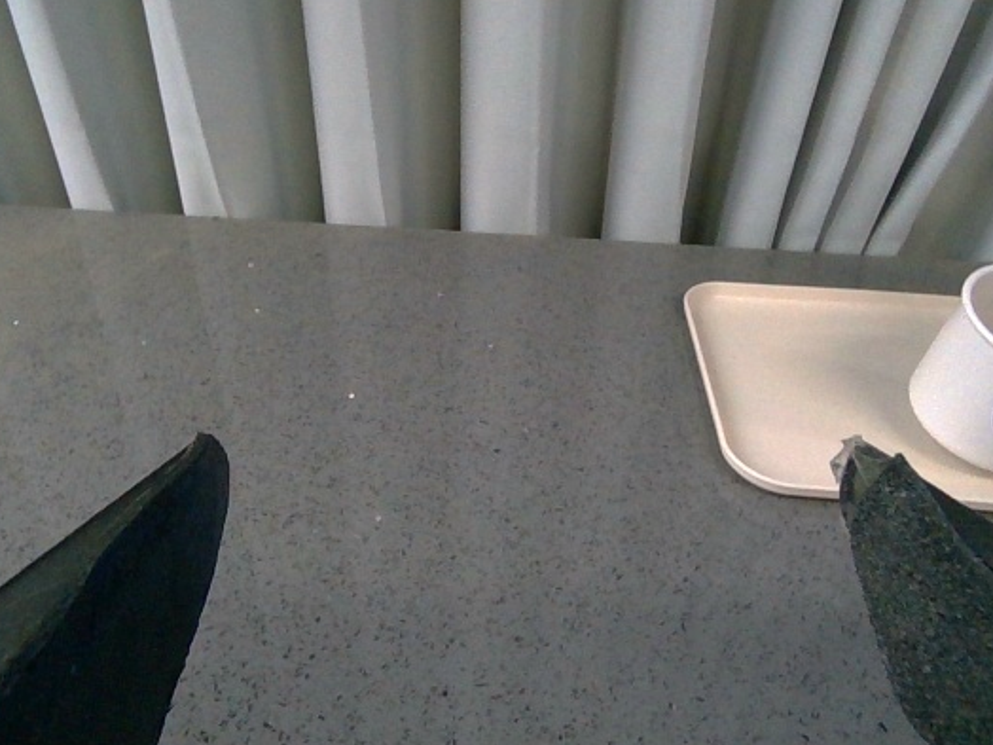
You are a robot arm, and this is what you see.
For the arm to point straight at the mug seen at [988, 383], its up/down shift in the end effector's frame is 0.157 m down.
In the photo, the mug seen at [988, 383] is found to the right of the gripper.
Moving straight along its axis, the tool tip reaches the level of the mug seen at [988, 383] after 0.234 m.
